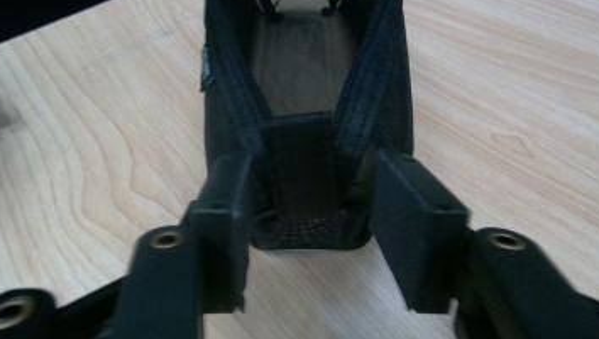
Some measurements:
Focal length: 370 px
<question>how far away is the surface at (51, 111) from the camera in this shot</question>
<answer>8.7 in</answer>
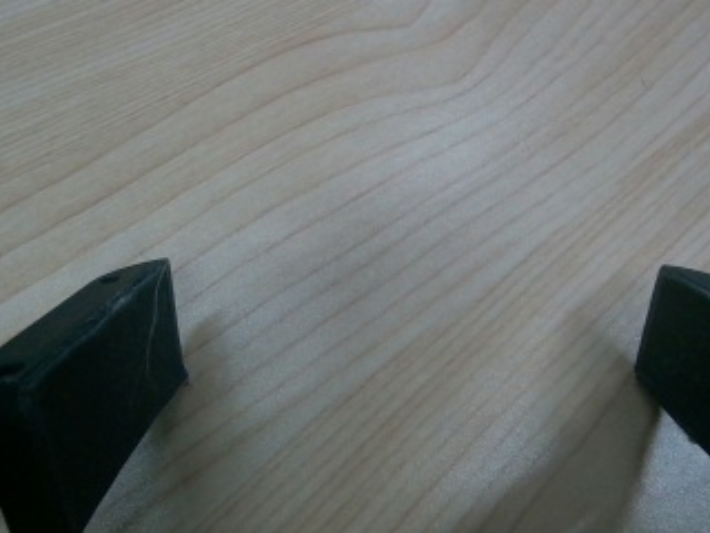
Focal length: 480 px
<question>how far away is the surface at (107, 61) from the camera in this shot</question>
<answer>5.3 in</answer>
